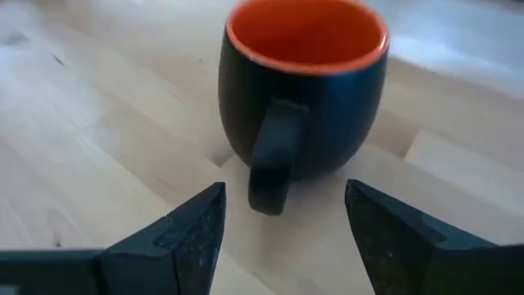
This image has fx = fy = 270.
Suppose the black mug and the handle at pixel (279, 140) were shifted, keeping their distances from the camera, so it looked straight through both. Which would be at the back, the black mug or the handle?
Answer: The black mug.
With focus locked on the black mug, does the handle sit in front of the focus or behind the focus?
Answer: In front of the focus.
